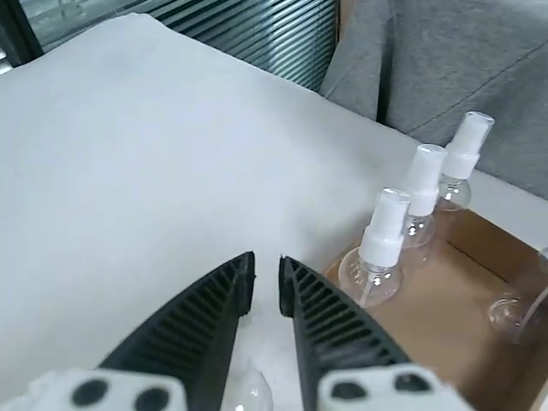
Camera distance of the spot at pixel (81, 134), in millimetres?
Somewhere near 459 millimetres.
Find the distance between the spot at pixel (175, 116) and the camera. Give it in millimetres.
Looks like 482 millimetres.
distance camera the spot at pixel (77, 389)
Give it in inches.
2.7 inches from the camera.
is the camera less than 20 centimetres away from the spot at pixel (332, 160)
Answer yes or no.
No
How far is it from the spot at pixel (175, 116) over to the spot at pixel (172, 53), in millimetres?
Around 143 millimetres, point to point.
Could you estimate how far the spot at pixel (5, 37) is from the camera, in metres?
Approximately 0.517 metres.
